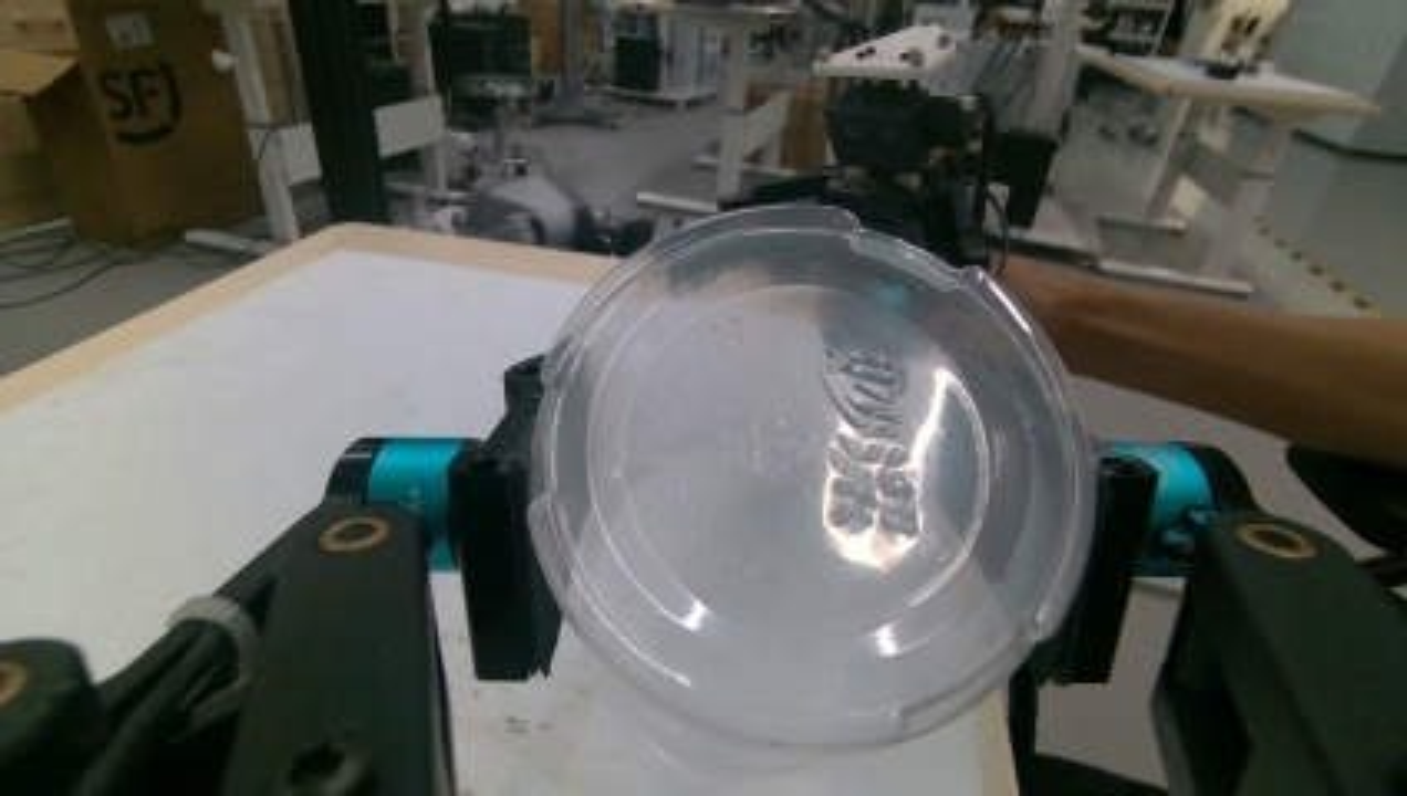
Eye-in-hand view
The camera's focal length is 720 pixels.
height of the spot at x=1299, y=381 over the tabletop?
9.2 cm
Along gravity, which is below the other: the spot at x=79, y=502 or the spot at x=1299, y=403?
the spot at x=79, y=502
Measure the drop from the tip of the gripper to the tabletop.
16.9 cm
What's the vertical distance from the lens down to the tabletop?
23.2 cm
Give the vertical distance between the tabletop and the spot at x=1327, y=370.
9.9 cm
